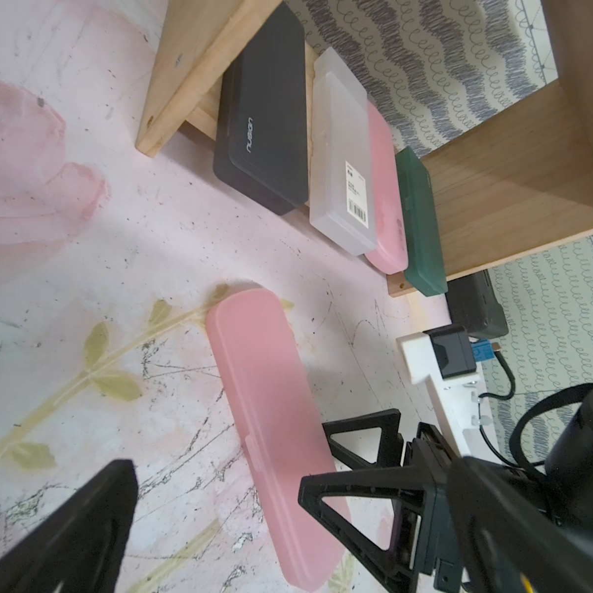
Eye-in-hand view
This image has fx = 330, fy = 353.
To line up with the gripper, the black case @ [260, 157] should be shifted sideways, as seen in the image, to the right.
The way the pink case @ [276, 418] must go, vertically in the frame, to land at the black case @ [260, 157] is up.
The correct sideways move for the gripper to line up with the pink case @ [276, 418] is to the left.
